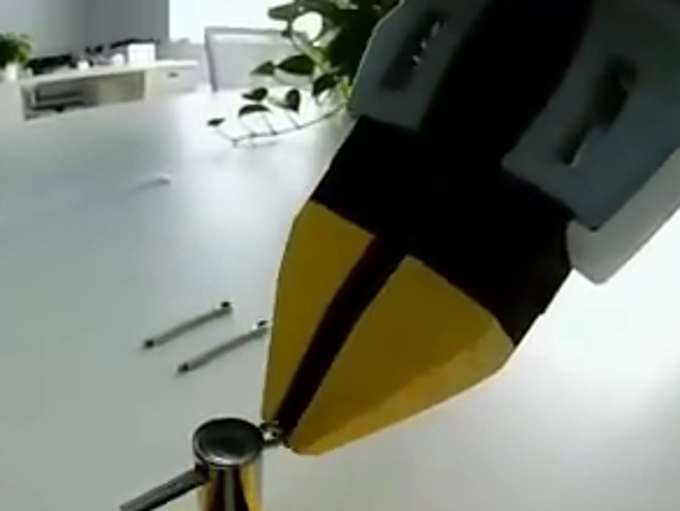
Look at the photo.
Between the point at (17, 272) and the point at (502, 163), which is at greater depth? Answer: the point at (17, 272)
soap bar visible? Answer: no
Which one is less deep in the scene, the metal pin at (233, 479) or the point at (96, 474)? Answer: the metal pin at (233, 479)
How much more distant from the viewpoint is the point at (200, 8) than the point at (45, 465)? Answer: approx. 343.3 cm
